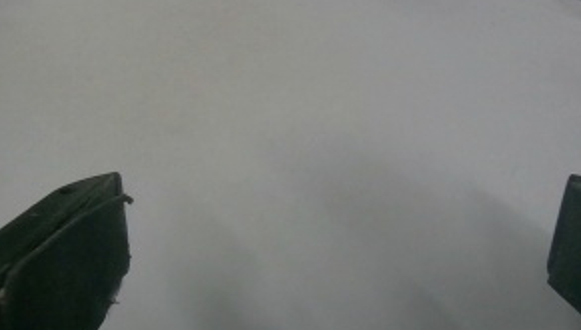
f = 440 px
- what depth is the surface at (x=158, y=155) at
Roughly is fine.
- 7 in
- Order the surface at (x=450, y=109) and the surface at (x=346, y=277) by distance to the camera: which is closest?
- the surface at (x=346, y=277)
- How far is the surface at (x=422, y=319) to the surface at (x=60, y=177)? Roughly is fine.
- 6 in
- does the surface at (x=422, y=319) sit closer to the lens than the surface at (x=60, y=177) does
Return a boolean.
- true
- Compute the depth of the surface at (x=388, y=223) in camera coordinates. Roughly is fine.
- 6 in
- Measure the straight-line distance from the surface at (x=450, y=109) to the surface at (x=158, y=155). Roughly is fine.
- 4 in
